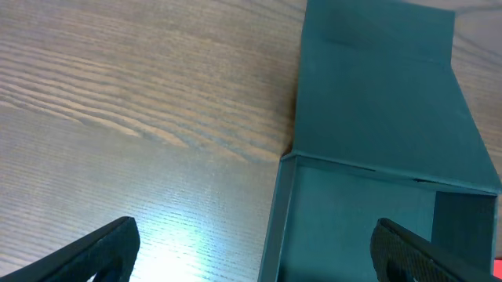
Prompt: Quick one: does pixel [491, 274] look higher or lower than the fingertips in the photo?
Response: lower

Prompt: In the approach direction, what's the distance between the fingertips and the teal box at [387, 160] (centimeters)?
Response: 13.8cm

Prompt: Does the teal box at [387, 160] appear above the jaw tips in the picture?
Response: yes

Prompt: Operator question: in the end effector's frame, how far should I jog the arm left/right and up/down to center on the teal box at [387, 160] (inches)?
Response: right: 5.1in, down: 2.0in

